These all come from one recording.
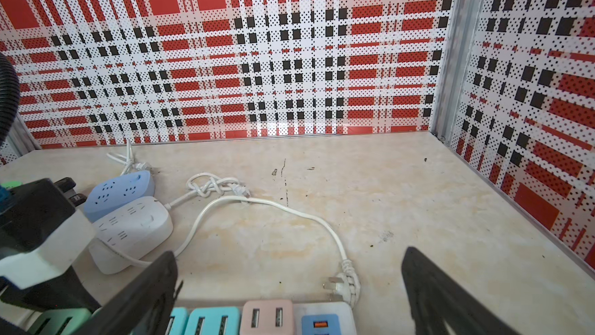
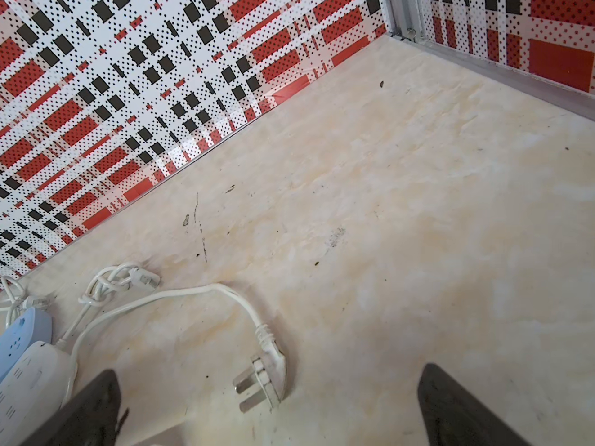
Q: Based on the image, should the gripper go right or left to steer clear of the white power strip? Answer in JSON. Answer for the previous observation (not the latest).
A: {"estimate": "right"}
